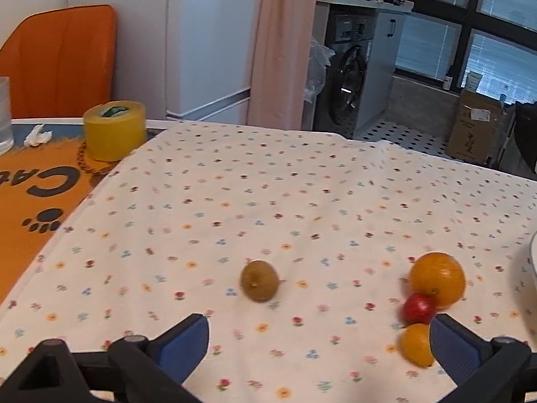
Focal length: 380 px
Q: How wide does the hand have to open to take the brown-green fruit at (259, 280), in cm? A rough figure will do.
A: Probably around 3 centimeters.
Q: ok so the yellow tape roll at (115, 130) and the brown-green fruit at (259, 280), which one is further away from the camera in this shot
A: The farther one is the yellow tape roll.
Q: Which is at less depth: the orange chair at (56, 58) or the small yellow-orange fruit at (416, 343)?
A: The small yellow-orange fruit is closer.
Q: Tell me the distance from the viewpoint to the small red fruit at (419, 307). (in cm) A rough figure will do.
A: Around 25 centimeters.
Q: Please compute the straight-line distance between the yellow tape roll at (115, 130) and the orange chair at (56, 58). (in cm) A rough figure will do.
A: It comes to 72 centimeters.
